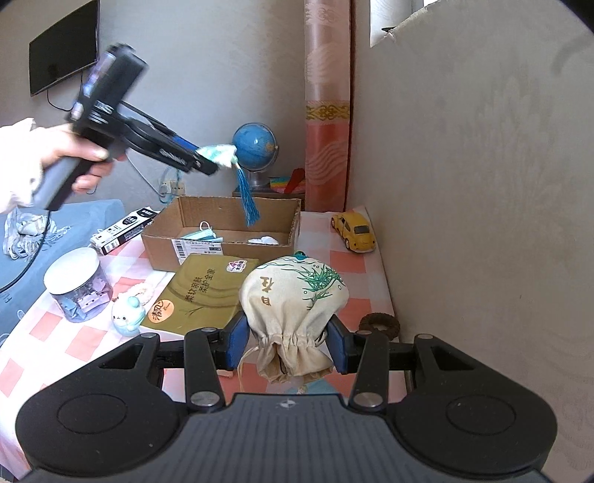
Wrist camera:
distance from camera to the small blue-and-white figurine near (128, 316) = 27.9 centimetres
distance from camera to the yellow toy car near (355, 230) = 43.9 centimetres
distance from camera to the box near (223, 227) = 49.4 centimetres
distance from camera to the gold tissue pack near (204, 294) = 27.8 centimetres
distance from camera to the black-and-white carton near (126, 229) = 49.9 centimetres
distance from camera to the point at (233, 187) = 139.1 centimetres
